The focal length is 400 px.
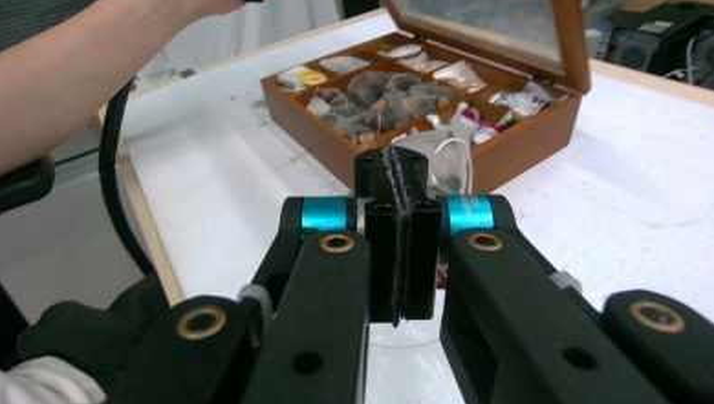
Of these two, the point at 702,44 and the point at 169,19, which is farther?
the point at 702,44

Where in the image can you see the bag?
(442, 163)

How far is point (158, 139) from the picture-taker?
18.48 inches

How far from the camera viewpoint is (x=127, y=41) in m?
0.380

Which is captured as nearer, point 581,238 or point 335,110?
point 581,238

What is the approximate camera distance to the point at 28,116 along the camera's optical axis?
1.191 ft

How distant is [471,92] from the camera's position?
14.68 inches

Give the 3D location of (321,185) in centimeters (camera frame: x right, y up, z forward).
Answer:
(-3.3, 1.5, 36.8)

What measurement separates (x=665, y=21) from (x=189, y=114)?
5.417 feet

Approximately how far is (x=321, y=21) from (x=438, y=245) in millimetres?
2023

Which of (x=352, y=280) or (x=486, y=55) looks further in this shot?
(x=486, y=55)

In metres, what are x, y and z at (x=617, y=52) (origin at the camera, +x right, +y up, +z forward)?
(0.936, 0.539, 1.421)

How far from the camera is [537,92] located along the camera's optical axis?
14.22 inches

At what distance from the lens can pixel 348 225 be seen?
0.092m

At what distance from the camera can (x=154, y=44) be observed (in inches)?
15.61

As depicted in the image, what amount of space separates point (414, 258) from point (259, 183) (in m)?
0.311

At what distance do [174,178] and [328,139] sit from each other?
17.4 centimetres

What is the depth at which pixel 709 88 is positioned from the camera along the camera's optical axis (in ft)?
4.581
